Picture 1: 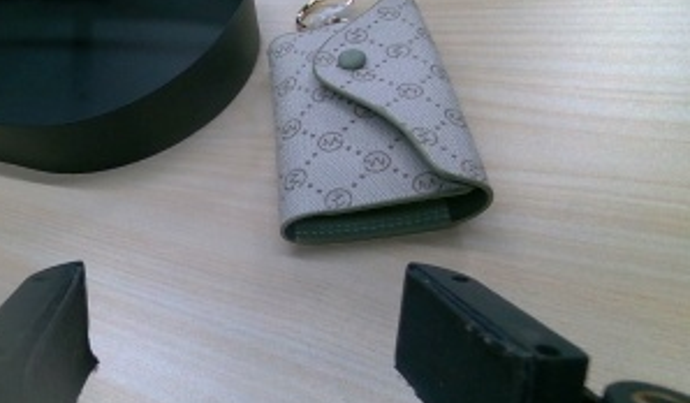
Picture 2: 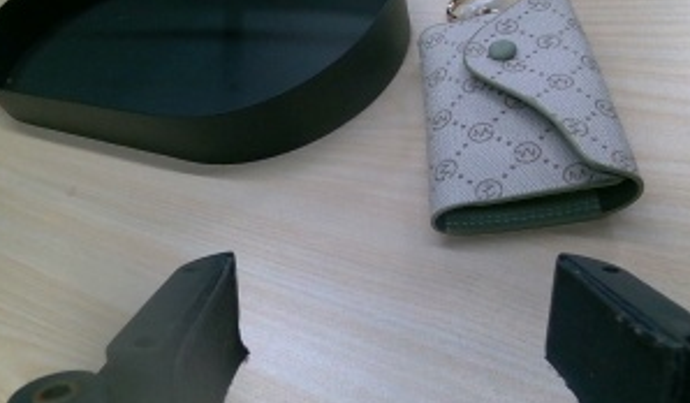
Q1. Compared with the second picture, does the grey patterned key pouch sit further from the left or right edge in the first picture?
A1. right

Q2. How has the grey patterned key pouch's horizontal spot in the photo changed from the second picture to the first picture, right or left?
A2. left

